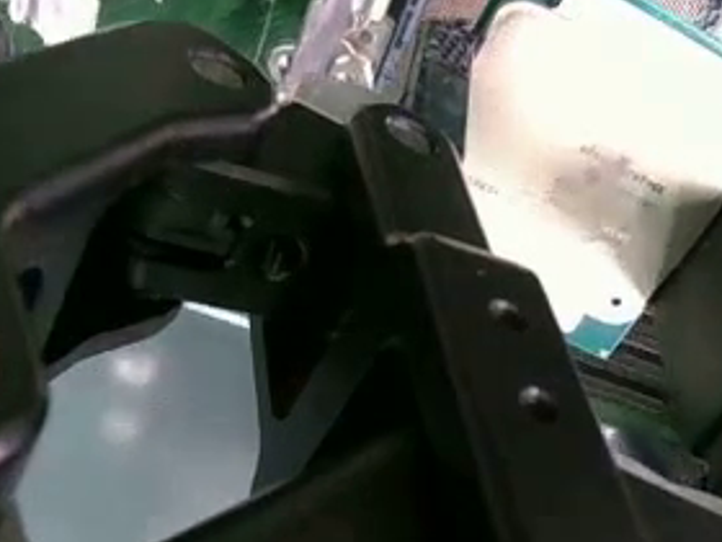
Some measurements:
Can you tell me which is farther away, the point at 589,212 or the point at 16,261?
In this photo, of the point at 589,212 and the point at 16,261, the more distant one is the point at 589,212.

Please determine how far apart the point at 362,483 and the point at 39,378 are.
Measured in 3D, the distance from the point at 362,483 to the point at 39,378 is 24 millimeters.

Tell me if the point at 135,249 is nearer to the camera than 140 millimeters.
Yes.

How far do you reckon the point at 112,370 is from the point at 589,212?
The Euclidean distance from the point at 112,370 to the point at 589,212 measures 121 millimeters.

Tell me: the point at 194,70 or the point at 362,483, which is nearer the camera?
From the camera's viewpoint, the closer of the point at 194,70 and the point at 362,483 is the point at 362,483.

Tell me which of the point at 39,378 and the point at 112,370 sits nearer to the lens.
Weighing the point at 39,378 against the point at 112,370 for camera distance, the nearer is the point at 39,378.

